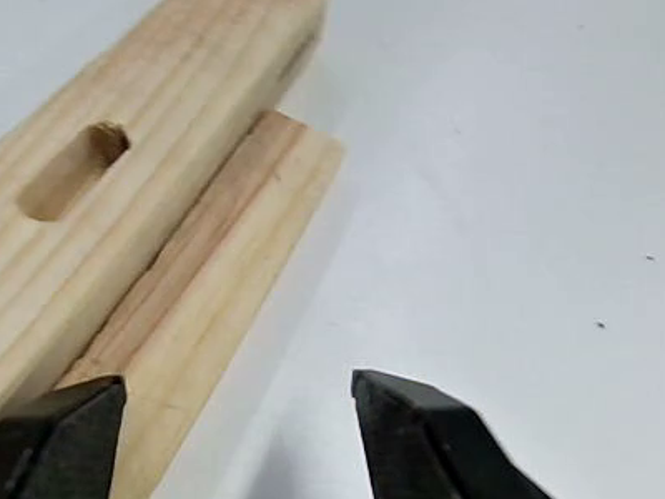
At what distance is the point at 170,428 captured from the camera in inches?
4.09

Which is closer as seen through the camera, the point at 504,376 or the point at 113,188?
the point at 113,188

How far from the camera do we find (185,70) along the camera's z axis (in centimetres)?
14.1

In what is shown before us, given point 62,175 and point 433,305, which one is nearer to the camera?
point 62,175

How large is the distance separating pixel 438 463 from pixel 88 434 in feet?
0.174

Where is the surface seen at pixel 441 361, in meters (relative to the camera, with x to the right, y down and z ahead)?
(0.031, 0.033, 0.149)

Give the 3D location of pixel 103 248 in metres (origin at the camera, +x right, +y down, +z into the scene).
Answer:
(-0.049, -0.001, 0.103)

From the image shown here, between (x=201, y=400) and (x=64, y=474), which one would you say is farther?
(x=201, y=400)

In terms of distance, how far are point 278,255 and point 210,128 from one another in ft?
0.120

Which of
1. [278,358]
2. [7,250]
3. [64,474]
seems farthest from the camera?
[278,358]

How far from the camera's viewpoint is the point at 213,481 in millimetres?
111

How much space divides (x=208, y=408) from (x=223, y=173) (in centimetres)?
6.6

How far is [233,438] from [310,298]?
48mm

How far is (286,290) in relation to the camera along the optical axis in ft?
0.489

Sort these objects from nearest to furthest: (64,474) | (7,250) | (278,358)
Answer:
(64,474) → (7,250) → (278,358)

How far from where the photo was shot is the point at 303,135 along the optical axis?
161mm

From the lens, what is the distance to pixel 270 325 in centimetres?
14.1

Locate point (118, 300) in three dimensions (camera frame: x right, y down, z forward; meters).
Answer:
(-0.050, 0.011, 0.112)

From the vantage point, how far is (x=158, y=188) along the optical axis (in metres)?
0.117

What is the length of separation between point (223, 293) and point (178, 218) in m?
0.023

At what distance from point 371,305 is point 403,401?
0.076 meters

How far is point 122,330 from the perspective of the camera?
0.109 meters

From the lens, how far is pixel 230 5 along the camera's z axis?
16.2 cm
